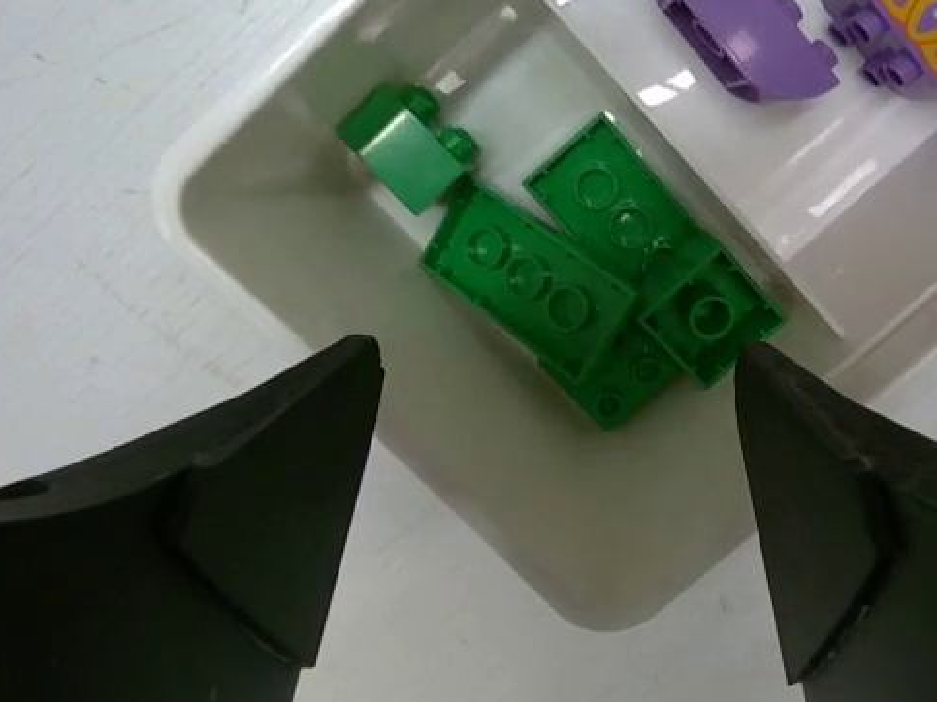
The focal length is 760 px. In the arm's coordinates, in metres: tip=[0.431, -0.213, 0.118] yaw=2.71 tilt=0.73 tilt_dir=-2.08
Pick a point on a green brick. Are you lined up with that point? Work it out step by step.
Green brick: pixel (598, 187)
Where the gripper would land if it went straight down: (549, 289)
Offset right in the picture ~ 0.014 m
Offset up in the picture ~ 0.029 m
Picture right, in the arm's axes = (cos(yaw), sin(yaw)) = (cos(2.71), sin(2.71)) = (-0.908, 0.418)
Picture up, in the arm's axes = (-sin(yaw), cos(yaw)) = (-0.418, -0.908)
Move = offset right * picture right + offset up * picture up = 0.014 * (-0.908, 0.418) + 0.029 * (-0.418, -0.908) = (-0.025, -0.020) m
New position = tip + move = (0.431, -0.213) + (-0.025, -0.020) = (0.406, -0.233) m
Distance to move = sqrt((-0.025)**2 + (-0.020)**2) = 0.032 m
Lined up (within 0.02 m)? 0.032 >= 0.02, so no
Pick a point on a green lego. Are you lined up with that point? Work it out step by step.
Green lego: pixel (421, 165)
Where the gripper would land if it went straight down: (549, 289)
Offset right in the picture ~ -0.035 m
Offset up in the picture ~ 0.036 m
Picture right, in the arm's axes = (cos(yaw), sin(yaw)) = (cos(2.71), sin(2.71)) = (-0.908, 0.418)
Picture up, in the arm's axes = (-sin(yaw), cos(yaw)) = (-0.418, -0.908)
Move = offset right * picture right + offset up * picture up = -0.035 * (-0.908, 0.418) + 0.036 * (-0.418, -0.908) = (0.017, -0.047) m
New position = tip + move = (0.431, -0.213) + (0.017, -0.047) = (0.448, -0.260) m
Distance to move = sqrt(0.017**2 + (-0.047)**2) = 0.050 m
Lined up (within 0.02 m)? 0.050 >= 0.02, so no
